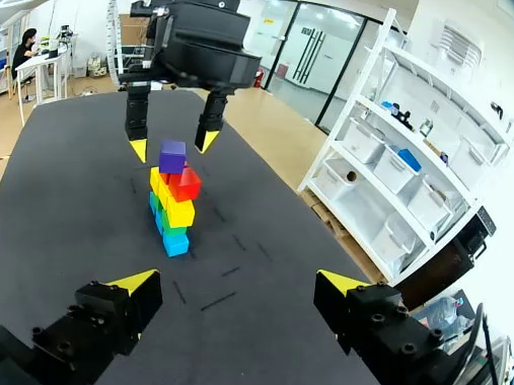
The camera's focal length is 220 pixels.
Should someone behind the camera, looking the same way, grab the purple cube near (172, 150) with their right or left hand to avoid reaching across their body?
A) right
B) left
B
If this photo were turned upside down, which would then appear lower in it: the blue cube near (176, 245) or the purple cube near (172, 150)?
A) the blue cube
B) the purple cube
B
